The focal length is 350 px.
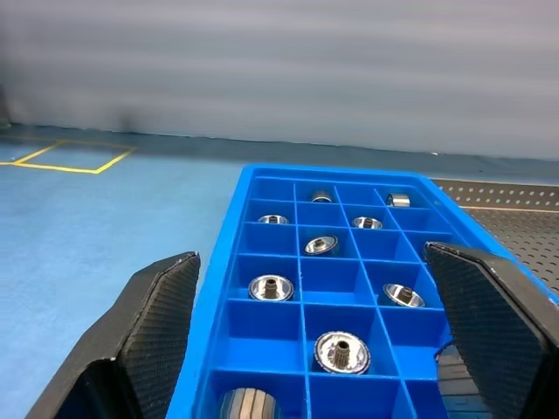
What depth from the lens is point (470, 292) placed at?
77 mm

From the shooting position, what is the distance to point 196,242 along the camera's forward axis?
14.52 inches

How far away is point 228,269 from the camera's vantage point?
0.237m

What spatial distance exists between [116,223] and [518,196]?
0.550 metres

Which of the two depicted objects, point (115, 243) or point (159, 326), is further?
point (115, 243)

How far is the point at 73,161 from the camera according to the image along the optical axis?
0.564 meters

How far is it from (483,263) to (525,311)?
0.037ft

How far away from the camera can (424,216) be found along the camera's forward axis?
0.385 metres

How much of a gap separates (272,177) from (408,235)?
17.9 cm

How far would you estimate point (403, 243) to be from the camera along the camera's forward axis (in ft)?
1.068

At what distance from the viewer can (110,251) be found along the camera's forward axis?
342mm

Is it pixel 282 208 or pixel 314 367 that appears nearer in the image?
pixel 314 367

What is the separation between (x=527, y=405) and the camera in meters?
0.063

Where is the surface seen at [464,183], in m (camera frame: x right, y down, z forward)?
(0.263, -0.042, 0.490)

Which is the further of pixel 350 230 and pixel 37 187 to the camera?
pixel 37 187

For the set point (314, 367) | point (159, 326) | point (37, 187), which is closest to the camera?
point (159, 326)

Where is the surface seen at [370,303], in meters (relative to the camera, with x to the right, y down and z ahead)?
(0.064, 0.064, 0.243)

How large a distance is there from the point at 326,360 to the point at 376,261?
0.351 ft

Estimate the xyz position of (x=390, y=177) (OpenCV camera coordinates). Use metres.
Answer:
(0.138, -0.045, 0.430)

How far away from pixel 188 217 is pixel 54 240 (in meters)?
0.140

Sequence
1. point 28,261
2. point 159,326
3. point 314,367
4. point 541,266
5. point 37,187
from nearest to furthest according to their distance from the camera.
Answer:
point 159,326, point 314,367, point 28,261, point 541,266, point 37,187

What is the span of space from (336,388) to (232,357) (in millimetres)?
76

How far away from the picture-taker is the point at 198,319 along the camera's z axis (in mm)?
184
